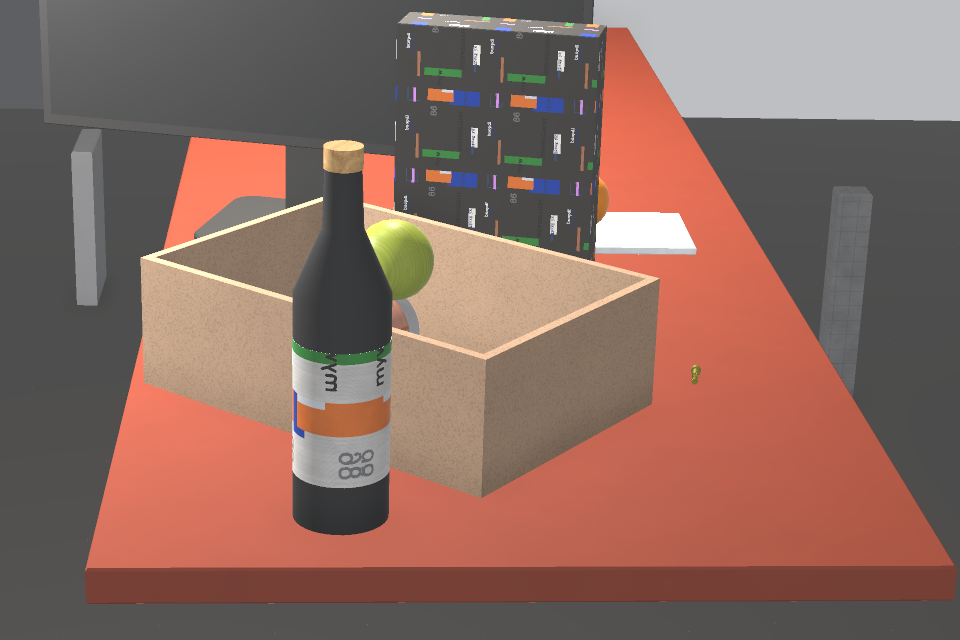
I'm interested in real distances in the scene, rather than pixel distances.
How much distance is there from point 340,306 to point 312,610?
199.3 centimetres

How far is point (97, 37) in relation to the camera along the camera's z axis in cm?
229.0

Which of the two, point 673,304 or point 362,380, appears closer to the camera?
point 362,380

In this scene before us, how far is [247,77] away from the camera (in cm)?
226.5

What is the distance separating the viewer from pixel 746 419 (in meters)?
1.849

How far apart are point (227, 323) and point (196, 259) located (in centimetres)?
11.5

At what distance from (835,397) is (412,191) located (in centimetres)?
44.6

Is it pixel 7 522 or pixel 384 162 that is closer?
pixel 384 162

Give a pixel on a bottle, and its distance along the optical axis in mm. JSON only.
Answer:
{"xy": [341, 364], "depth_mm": 1558}

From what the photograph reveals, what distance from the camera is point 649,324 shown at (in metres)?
1.838

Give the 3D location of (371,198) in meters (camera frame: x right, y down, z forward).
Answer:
(-0.127, -0.143, 2.443)

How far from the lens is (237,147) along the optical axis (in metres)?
2.632

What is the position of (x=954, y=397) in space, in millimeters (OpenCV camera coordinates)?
(1014, 166, 4442)

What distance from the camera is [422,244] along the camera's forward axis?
6.117 ft

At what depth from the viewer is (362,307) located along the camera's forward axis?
154.7 centimetres

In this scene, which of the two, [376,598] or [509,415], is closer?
[376,598]

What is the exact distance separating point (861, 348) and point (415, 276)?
299.1 cm

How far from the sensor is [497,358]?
1650 millimetres
